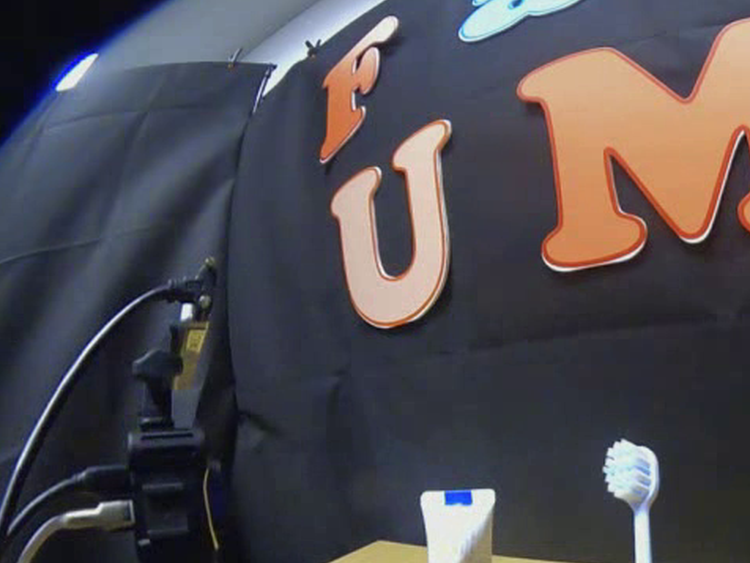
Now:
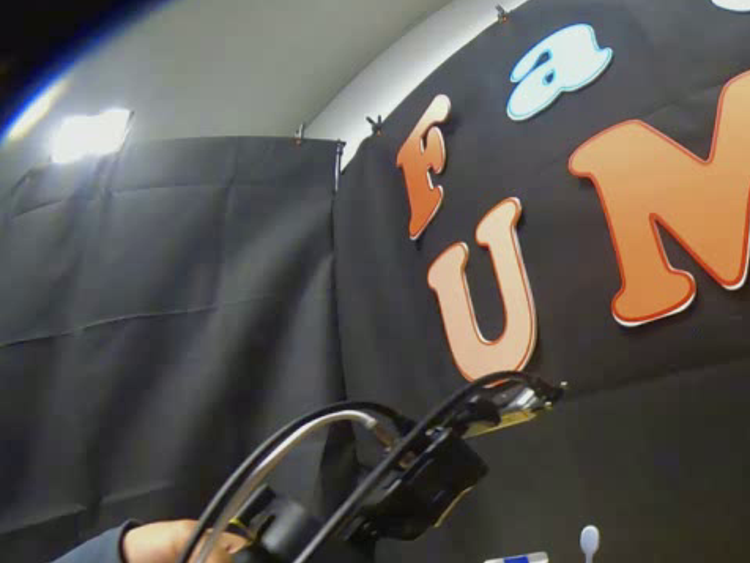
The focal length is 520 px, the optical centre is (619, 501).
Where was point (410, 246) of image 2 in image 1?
[318, 170]
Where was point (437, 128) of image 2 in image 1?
[375, 49]
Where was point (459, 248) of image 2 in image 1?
[371, 172]
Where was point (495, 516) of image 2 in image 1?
[384, 466]
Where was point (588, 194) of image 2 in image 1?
[534, 121]
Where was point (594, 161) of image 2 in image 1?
[549, 86]
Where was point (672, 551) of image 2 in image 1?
[583, 524]
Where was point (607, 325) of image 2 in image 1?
[533, 268]
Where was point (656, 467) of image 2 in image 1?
[572, 432]
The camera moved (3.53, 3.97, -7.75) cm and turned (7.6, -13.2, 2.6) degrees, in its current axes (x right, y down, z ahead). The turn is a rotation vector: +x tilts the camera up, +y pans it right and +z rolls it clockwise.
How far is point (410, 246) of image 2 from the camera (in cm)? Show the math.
Same point in image 1: (318, 170)
Lens distortion: too large to triangulate
Estimated depth ≈ 90.0 cm
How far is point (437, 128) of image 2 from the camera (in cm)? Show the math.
Same point in image 1: (375, 49)
Lens distortion: too large to triangulate
Estimated depth ≈ 77.2 cm
